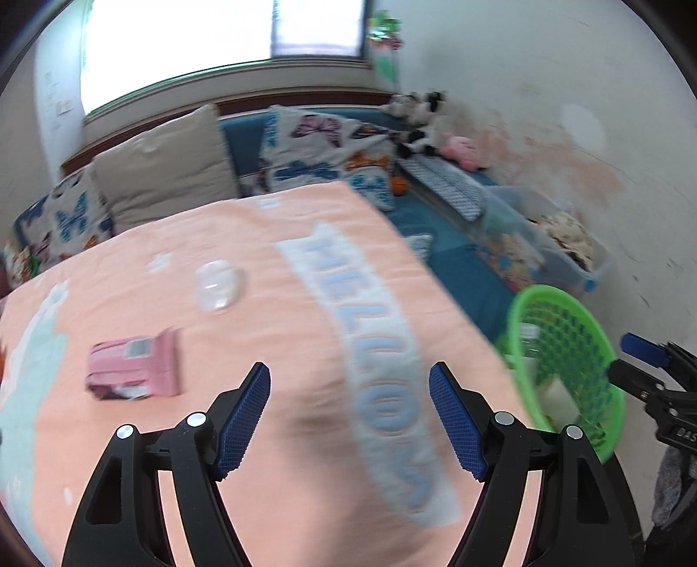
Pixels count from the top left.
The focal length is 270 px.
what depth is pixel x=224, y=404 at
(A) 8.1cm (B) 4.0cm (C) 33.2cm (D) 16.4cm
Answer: A
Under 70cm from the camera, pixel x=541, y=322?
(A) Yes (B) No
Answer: A
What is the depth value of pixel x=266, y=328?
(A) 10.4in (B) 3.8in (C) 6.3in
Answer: A
